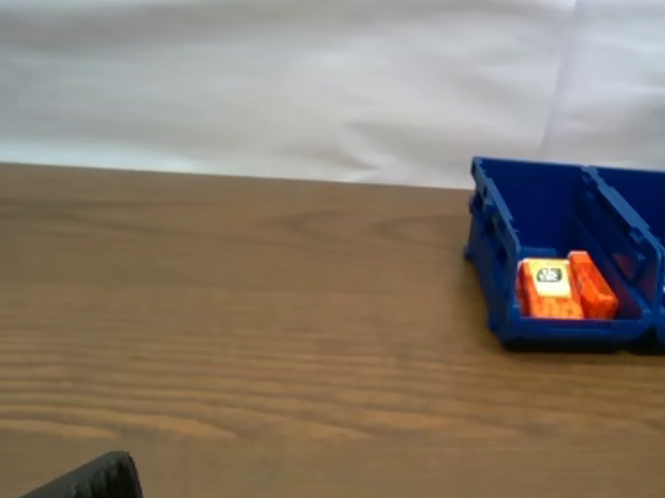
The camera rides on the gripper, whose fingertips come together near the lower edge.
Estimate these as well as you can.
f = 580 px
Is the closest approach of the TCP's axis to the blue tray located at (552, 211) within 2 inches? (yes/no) no
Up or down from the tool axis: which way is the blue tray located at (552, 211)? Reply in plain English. The gripper should go down.
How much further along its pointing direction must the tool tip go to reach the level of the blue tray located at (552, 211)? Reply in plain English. 16.3 inches from the fingertips.
